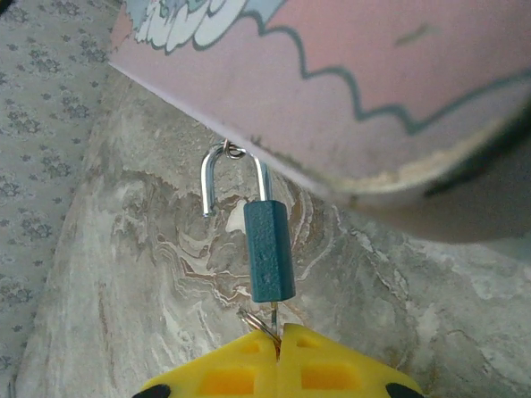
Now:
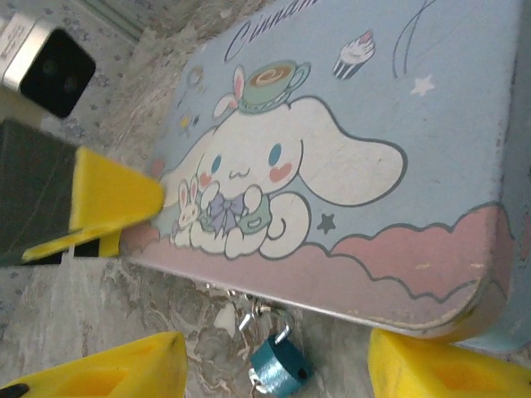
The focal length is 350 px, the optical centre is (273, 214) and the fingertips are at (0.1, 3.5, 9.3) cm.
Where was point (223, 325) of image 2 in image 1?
[236, 226]
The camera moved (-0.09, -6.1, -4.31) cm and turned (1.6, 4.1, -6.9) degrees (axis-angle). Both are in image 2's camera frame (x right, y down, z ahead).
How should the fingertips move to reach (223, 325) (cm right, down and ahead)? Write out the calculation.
Same point in image 1: (236, 226)
Lens distortion: small
Corrected for the turn = (236, 226) rotated by (-1.6, -4.1, 6.9) degrees = (209, 230)
Disparity in y = 230 - 325 = -95 px
Pixels from centre = 230 - 214 = 16 px
Depth = (focal length * move down - pixels from centre * move ahead) / disparity = (350 * (-6.1) - 16 * (-4.31)) / (-95) = (-2135 - (-68.96)) / (-95) = -2066.04 / (-95) = 21.7 cm
Right of the camera = (x - centre x) * depth / focal length = (223 - 273) * 21.7 / 350 = -3.1 cm
Down from the camera = (y - centre y) * depth / focal length = (325 - 214) * 21.7 / 350 = 6.9 cm
Offset = (right, down, depth) - fingertips = (-3.1, 6.9, 21.7) - (0.1, 3.5, 9.3) = (-3.2, 3.4, 12.4) cm
Would closing now pinch that exact spot? no
